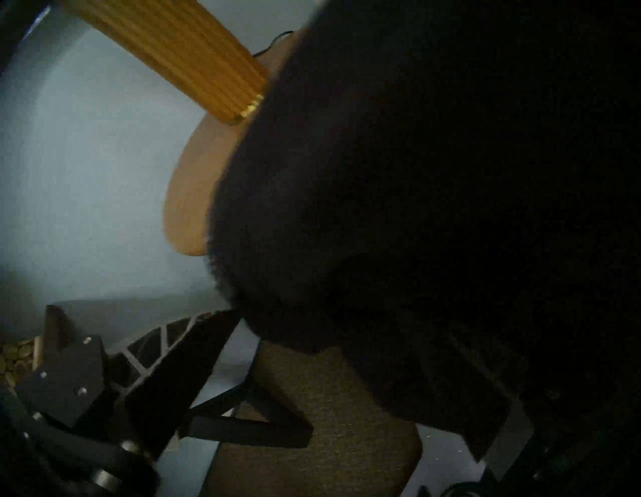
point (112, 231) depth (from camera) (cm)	55.5
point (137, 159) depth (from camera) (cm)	56.5
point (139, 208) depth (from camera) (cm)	59.4
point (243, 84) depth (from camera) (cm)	34.2
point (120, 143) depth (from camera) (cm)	52.5
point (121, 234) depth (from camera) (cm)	57.2
